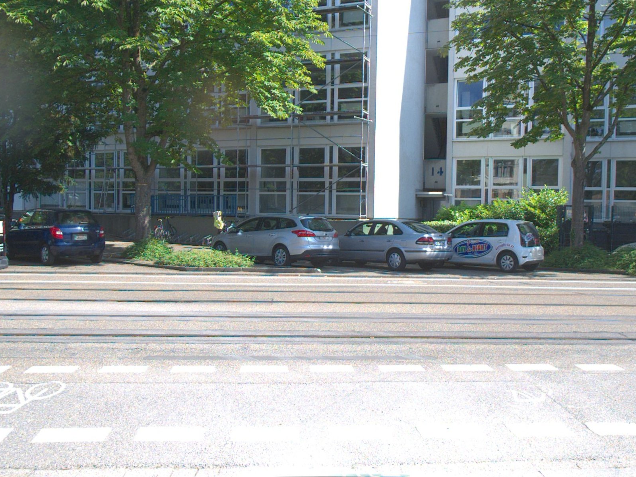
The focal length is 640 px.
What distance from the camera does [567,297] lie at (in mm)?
12361

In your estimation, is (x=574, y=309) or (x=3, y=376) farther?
(x=574, y=309)

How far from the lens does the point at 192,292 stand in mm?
12517

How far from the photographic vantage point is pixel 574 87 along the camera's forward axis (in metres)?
20.8

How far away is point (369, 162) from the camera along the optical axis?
1034 inches

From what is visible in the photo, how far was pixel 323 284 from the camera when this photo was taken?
14.3m

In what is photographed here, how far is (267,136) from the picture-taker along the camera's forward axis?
28.1 metres

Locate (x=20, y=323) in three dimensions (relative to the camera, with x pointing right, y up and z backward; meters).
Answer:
(-4.03, -1.10, -8.76)

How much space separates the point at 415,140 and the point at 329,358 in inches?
1017

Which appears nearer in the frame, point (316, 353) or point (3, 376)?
point (3, 376)

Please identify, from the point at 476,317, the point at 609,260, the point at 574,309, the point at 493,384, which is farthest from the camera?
the point at 609,260

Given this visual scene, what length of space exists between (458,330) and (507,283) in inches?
273

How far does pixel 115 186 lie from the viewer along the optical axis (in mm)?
31384

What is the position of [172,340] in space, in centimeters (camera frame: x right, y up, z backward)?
(-179, -120, -794)

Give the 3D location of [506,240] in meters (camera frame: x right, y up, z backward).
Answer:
(5.39, -0.06, -18.32)

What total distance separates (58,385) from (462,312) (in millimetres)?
6404

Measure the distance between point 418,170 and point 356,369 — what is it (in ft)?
88.0

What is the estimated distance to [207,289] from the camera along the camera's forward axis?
13.1 metres

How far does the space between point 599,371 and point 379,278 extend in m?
10.1

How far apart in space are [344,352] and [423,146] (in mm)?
27061

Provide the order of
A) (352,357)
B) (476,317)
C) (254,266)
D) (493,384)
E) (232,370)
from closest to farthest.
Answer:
1. (493,384)
2. (232,370)
3. (352,357)
4. (476,317)
5. (254,266)

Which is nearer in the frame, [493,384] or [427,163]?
[493,384]

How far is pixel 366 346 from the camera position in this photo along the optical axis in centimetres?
769
